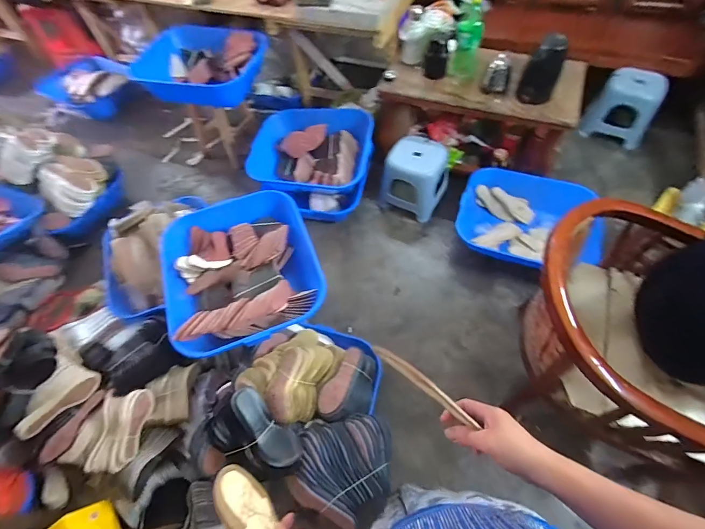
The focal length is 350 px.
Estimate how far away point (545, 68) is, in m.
1.36
